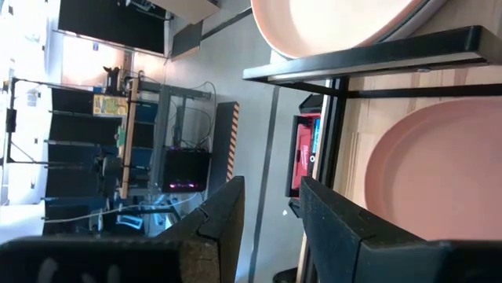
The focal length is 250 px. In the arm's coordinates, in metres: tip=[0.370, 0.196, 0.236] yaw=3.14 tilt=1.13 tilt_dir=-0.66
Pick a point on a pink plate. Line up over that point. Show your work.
Pink plate: at (439, 177)
Where the gripper would land: (493, 195)
Error right in the picture: about -0.040 m
Error up in the picture: about 0.020 m
Picture right, in the arm's axes = (cos(yaw), sin(yaw)) = (cos(3.14), sin(3.14)) = (-1.000, 0.002)
Picture up, in the arm's axes = (-sin(yaw), cos(yaw)) = (-0.002, -1.000)
Move = error right * picture right + error up * picture up = -0.040 * (-1.000, 0.002) + 0.020 * (-0.002, -1.000) = (0.040, -0.020) m
New position = tip + move = (0.370, 0.196) + (0.040, -0.020) = (0.410, 0.176) m
Length of the move = sqrt(0.040^2 + (-0.020)^2) = 0.045 m
Lined up before moving (within 0.02 m)? 0.045 >= 0.02, so no
